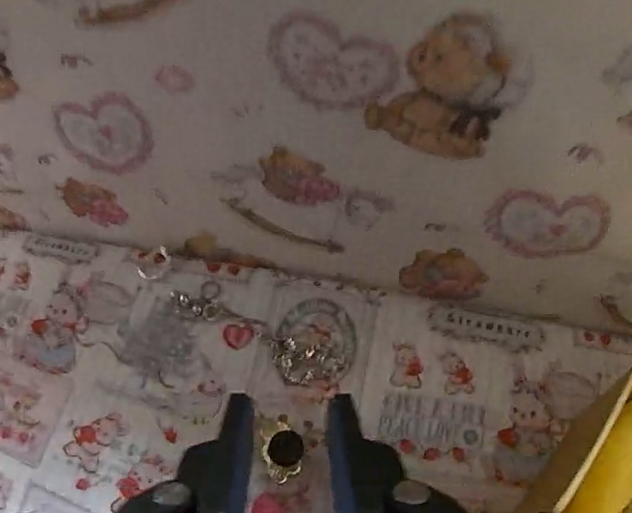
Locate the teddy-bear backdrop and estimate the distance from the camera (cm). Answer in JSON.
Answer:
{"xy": [367, 89], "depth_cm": 9.6}

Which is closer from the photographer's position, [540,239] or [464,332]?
[540,239]

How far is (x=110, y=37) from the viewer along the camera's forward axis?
94mm

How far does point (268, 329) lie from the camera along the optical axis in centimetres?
15.3

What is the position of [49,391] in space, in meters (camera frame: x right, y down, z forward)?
(-0.096, 0.047, 0.138)

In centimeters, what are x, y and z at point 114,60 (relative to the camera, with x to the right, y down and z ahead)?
(-5.1, -5.2, 10.0)

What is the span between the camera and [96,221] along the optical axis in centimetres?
16.5

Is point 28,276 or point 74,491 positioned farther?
point 28,276

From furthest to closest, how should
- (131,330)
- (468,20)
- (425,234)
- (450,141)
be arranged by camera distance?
(131,330) → (425,234) → (450,141) → (468,20)

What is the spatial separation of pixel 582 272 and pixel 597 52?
0.076 meters

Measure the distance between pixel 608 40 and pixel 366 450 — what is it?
103 mm

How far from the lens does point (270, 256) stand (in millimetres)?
161

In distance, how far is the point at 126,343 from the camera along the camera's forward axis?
0.150 meters

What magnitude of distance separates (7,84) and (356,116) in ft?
0.348

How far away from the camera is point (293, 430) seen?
0.129 metres

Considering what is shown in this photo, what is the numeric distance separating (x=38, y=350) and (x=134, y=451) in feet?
0.191

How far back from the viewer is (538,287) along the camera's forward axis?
13.8cm

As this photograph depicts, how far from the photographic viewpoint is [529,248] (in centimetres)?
12.5
